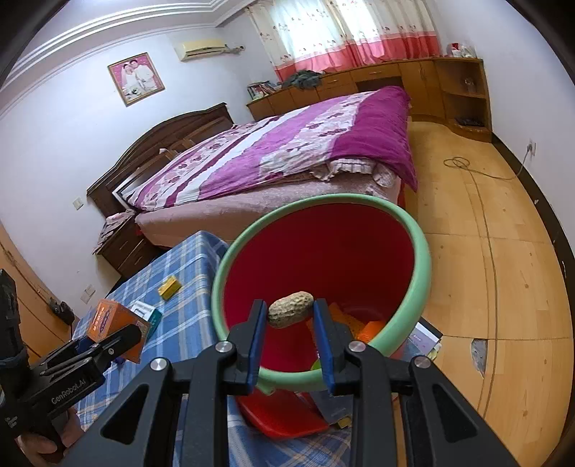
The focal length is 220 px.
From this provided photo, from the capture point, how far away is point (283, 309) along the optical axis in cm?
11.9

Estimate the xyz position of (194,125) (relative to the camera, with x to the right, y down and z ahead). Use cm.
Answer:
(-113.7, -150.4, 219.1)

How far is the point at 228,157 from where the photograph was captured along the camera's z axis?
1327 mm

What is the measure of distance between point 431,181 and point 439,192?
132 millimetres

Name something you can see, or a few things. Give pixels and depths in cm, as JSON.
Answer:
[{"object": "peanut", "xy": [290, 313], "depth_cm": 11.9}, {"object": "red dustpan", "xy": [284, 416], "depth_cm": 23.5}]

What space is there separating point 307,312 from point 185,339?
0.695ft

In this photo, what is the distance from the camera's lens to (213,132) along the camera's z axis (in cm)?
237.8

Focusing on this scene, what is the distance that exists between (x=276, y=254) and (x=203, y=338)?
0.533 feet

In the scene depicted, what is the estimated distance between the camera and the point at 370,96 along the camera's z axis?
3.609ft

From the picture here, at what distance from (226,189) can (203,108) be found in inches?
90.65

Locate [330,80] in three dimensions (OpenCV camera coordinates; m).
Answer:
(0.532, -2.136, 2.140)

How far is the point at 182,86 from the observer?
1.963 metres

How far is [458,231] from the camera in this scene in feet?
2.638

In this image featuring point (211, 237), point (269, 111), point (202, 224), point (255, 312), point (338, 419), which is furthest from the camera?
point (269, 111)

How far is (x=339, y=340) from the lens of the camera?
0.085 meters

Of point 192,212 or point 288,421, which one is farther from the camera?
point 192,212

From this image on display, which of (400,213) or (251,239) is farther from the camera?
(251,239)

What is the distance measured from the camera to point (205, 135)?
228.9 cm
